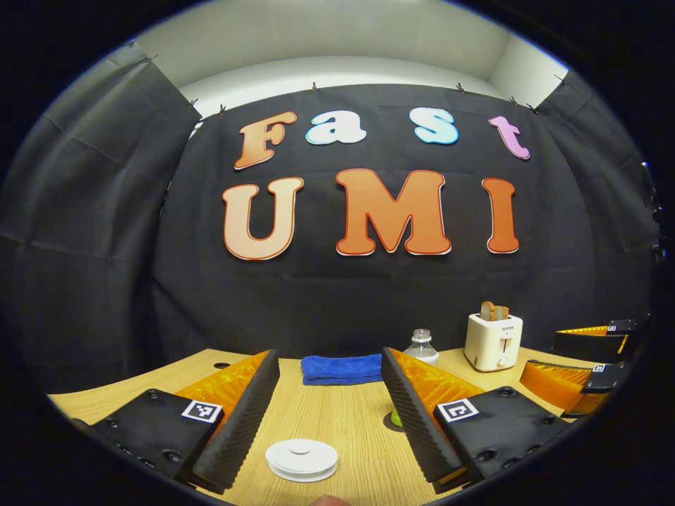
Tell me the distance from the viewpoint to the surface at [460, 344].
The depth is 63.2 cm.
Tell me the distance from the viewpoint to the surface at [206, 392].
The depth is 7.1 cm.
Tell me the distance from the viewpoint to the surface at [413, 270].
The depth is 66.5 cm.
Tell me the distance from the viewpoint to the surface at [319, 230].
The depth is 72.6 cm.
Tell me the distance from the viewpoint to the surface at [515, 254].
The depth is 58.7 cm.
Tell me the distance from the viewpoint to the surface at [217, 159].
The depth is 82.9 cm.
